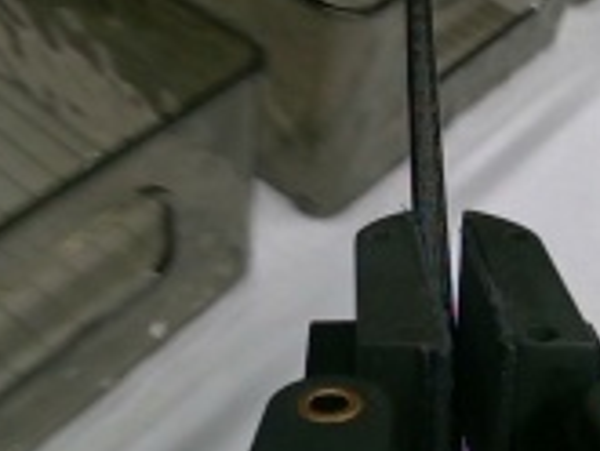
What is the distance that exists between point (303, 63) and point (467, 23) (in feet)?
0.213

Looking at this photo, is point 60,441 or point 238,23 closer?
point 60,441

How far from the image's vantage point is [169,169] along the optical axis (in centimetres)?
17.1

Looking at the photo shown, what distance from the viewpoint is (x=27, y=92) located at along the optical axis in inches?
10.85

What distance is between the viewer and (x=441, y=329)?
80 mm

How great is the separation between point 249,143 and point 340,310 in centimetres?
6.2

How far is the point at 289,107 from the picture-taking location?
0.225m

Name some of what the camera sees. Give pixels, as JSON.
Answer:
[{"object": "chopstick", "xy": [420, 67]}]

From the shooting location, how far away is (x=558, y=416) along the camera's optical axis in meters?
0.075

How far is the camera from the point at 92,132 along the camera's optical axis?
0.854 ft

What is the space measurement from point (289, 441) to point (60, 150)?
212 mm

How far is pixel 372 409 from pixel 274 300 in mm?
159

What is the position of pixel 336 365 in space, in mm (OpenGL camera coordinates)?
(4, -15, -86)

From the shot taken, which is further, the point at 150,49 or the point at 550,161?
the point at 550,161

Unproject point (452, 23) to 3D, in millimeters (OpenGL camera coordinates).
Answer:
(47, 61, -236)

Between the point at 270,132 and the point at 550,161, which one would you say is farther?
the point at 550,161

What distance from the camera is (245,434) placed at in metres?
0.201

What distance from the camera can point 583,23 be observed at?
1.094ft
